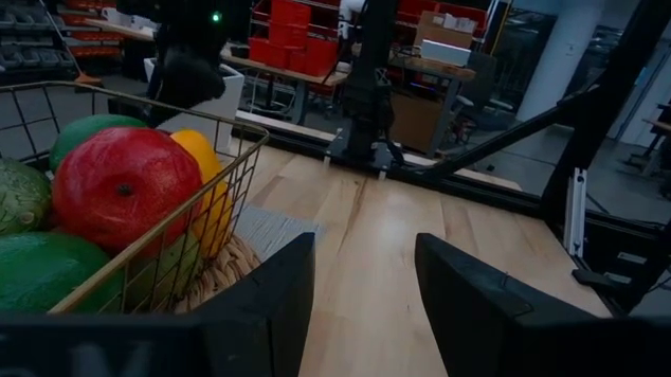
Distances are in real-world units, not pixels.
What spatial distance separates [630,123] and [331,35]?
464.1 cm

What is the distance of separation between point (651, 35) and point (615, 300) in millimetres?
383

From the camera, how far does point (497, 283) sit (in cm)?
7.2

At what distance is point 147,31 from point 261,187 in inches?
98.61

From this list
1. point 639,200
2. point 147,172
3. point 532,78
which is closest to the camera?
point 147,172

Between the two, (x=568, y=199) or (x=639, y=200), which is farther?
(x=639, y=200)

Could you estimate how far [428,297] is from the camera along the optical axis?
0.10 m

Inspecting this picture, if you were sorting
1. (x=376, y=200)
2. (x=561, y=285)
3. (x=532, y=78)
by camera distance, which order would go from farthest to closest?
(x=532, y=78), (x=376, y=200), (x=561, y=285)

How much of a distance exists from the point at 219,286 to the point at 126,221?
5.29 inches

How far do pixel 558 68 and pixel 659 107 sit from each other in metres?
1.31

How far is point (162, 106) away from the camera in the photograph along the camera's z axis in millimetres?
341

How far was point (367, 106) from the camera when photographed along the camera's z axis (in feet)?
1.95

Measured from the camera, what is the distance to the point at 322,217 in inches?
19.03

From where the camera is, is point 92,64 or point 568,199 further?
point 92,64

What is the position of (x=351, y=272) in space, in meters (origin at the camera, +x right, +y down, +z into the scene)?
(0.019, 0.095, 0.386)

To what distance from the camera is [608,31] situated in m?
4.45

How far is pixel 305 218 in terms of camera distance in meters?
0.47

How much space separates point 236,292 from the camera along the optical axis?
0.218 feet

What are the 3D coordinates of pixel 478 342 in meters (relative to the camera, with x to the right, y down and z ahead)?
(0.030, 0.032, 0.070)

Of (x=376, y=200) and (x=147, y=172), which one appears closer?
(x=147, y=172)

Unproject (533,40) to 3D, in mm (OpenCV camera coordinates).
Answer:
(2710, -2015, 4619)

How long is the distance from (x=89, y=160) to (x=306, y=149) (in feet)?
1.62

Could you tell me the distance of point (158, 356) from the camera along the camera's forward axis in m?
0.03
